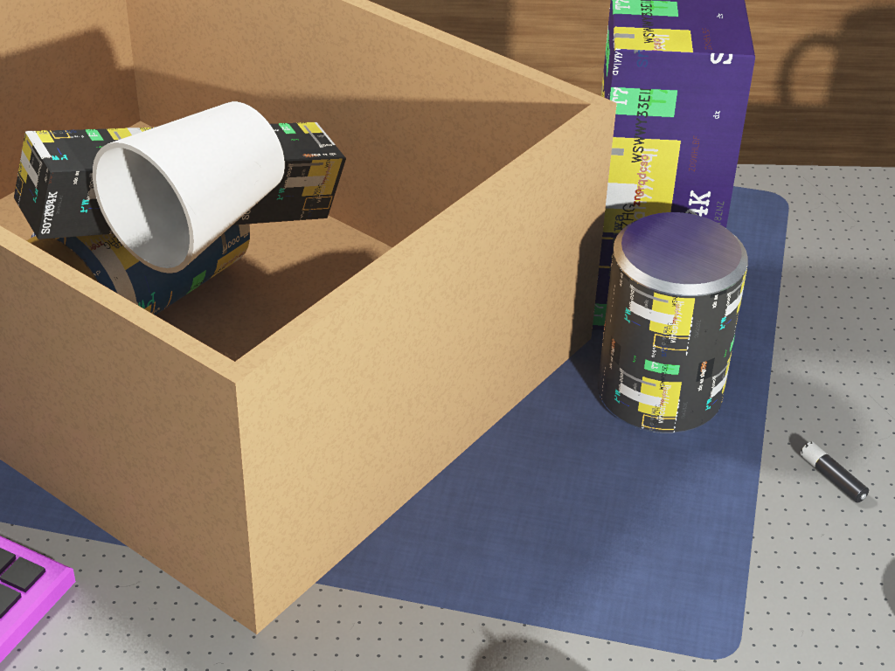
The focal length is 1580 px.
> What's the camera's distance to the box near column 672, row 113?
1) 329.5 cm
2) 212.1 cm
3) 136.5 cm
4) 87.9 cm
4) 87.9 cm
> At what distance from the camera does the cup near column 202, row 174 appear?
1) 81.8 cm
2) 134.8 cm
1) 81.8 cm
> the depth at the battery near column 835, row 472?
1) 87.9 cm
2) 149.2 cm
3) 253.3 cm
1) 87.9 cm
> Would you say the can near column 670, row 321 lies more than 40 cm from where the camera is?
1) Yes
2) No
1) Yes
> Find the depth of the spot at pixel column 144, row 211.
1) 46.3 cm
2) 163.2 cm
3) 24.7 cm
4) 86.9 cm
4) 86.9 cm
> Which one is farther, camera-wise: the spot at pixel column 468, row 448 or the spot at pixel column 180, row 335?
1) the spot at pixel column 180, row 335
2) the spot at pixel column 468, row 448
2) the spot at pixel column 468, row 448
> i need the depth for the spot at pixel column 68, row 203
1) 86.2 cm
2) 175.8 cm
1) 86.2 cm
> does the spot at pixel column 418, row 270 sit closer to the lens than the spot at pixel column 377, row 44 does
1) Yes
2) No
1) Yes
